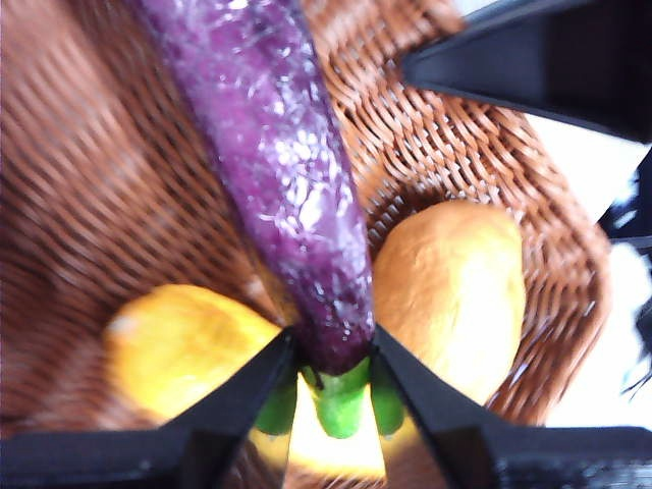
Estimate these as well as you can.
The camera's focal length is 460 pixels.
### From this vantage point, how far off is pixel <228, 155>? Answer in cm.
8.2 cm.

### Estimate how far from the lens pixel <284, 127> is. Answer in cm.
8.0 cm.

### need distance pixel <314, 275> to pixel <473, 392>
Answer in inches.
4.6 in.

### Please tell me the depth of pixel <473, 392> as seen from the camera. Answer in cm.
18.2 cm.

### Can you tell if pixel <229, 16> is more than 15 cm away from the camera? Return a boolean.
False

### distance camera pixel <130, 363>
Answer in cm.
18.0 cm.

